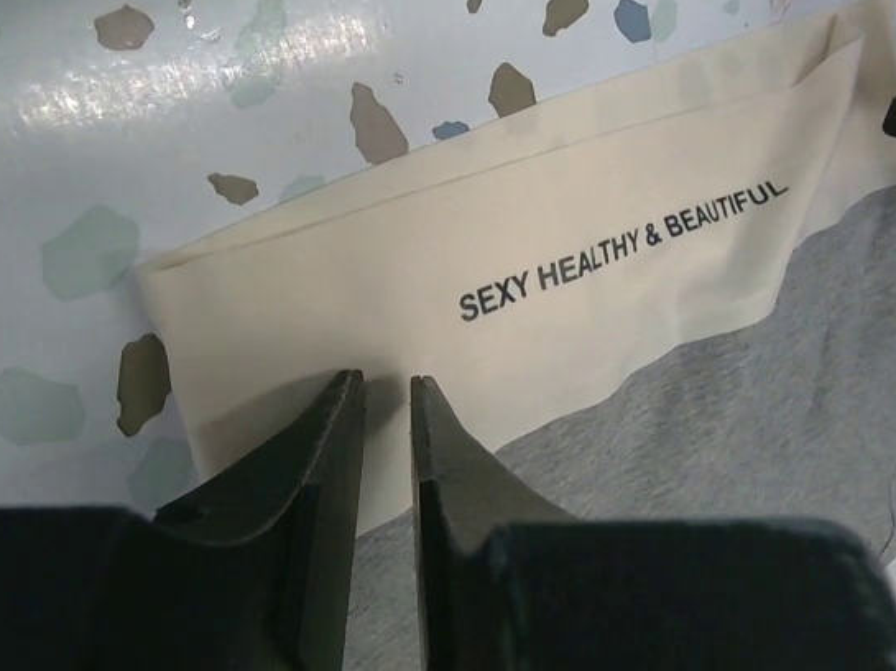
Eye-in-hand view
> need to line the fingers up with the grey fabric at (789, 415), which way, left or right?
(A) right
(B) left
A
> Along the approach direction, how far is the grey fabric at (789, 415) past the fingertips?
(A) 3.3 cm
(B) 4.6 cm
B
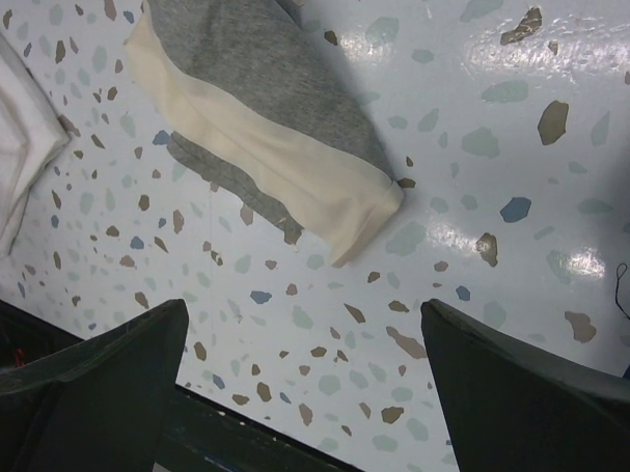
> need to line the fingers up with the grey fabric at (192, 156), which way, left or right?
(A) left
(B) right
A
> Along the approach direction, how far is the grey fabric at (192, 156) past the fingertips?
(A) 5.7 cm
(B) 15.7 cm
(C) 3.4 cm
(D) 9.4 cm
B
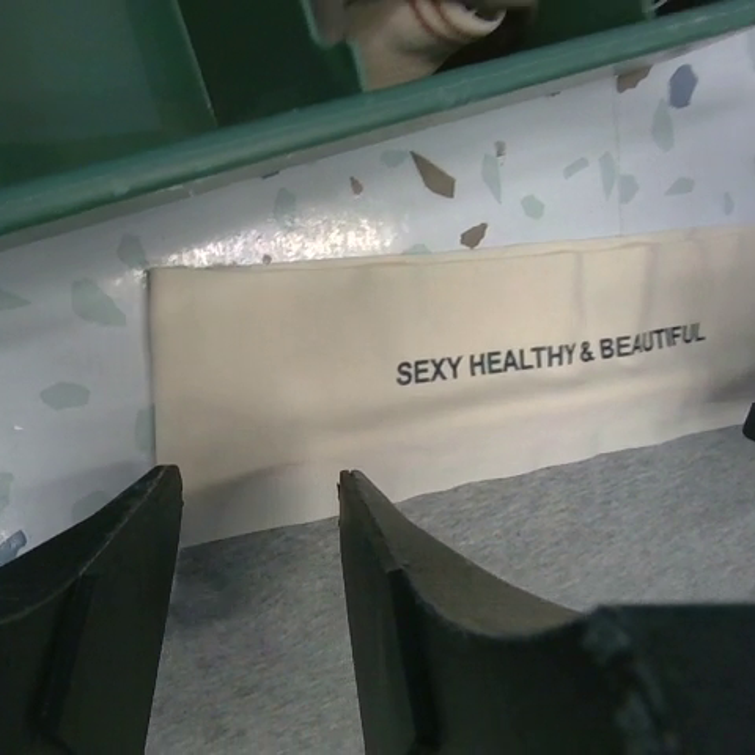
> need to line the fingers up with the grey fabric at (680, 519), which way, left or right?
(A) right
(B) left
A
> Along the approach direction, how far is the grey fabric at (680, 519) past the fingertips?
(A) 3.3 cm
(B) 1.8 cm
A
